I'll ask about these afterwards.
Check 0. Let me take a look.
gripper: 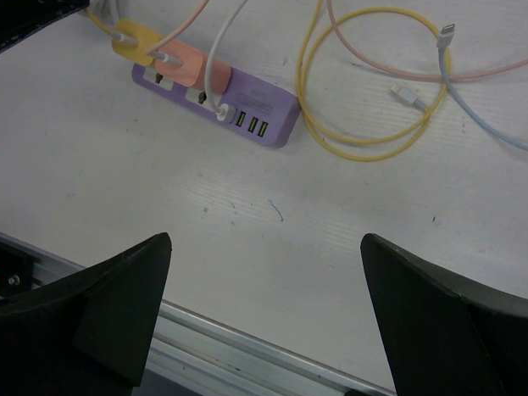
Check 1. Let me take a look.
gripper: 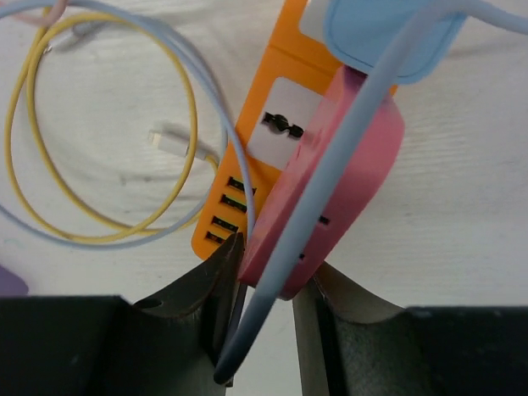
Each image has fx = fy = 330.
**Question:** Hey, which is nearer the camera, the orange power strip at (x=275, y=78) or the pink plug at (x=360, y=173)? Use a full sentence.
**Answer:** Between the orange power strip at (x=275, y=78) and the pink plug at (x=360, y=173), the one closer to the camera is the pink plug.

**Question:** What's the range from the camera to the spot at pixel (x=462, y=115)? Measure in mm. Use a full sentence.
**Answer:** The spot at pixel (x=462, y=115) appears at a camera distance of 143 millimetres.

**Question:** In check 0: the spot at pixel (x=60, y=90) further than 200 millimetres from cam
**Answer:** yes

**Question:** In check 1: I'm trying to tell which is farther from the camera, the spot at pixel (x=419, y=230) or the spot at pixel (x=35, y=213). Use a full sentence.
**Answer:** Between the spot at pixel (x=419, y=230) and the spot at pixel (x=35, y=213), the one lying at greater depth is the spot at pixel (x=35, y=213).

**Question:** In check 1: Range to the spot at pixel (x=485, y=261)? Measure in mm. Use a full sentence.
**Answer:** The depth at the spot at pixel (x=485, y=261) is 170 millimetres.

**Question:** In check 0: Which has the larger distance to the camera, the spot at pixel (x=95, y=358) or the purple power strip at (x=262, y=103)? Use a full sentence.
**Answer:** Between the spot at pixel (x=95, y=358) and the purple power strip at (x=262, y=103), the more distant from the lens is the purple power strip at (x=262, y=103).

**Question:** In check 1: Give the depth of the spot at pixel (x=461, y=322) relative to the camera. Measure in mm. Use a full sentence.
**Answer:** The spot at pixel (x=461, y=322) has a depth from the camera of 32 millimetres.

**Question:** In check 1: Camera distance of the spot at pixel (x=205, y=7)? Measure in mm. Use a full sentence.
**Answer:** From the lens, the spot at pixel (x=205, y=7) is about 144 millimetres away.

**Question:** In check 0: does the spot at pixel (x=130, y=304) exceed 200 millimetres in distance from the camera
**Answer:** no

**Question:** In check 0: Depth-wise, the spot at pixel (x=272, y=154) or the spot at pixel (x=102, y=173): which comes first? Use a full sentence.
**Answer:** Looking at the spot at pixel (x=272, y=154) and the spot at pixel (x=102, y=173), the camera sits closer to the spot at pixel (x=272, y=154).

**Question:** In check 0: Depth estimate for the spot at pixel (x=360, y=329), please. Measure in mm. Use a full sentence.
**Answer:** The image puts the spot at pixel (x=360, y=329) at a depth of 300 millimetres.

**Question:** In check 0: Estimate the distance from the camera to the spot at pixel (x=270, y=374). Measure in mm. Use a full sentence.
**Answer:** Looking through the camera, the spot at pixel (x=270, y=374) is about 335 millimetres away.

